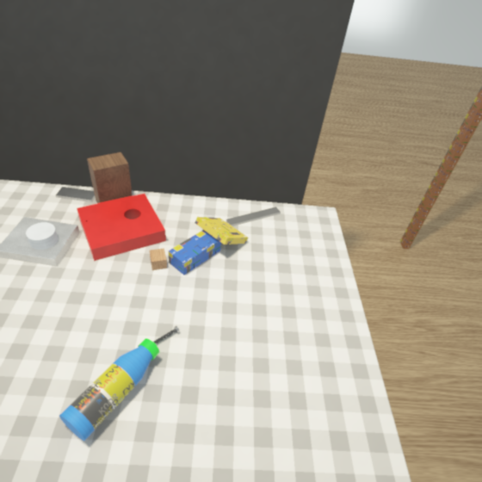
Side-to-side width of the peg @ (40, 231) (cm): 5 centimeters
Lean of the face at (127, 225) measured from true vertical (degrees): 90°
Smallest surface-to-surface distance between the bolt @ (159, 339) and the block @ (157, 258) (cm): 13 centimeters
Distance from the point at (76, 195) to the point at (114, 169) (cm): 14 centimeters
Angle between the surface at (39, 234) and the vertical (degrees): 90°
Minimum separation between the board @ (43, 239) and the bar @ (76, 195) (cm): 9 centimeters
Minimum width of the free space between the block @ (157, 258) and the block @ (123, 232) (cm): 3 centimeters
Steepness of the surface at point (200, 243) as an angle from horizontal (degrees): 0°
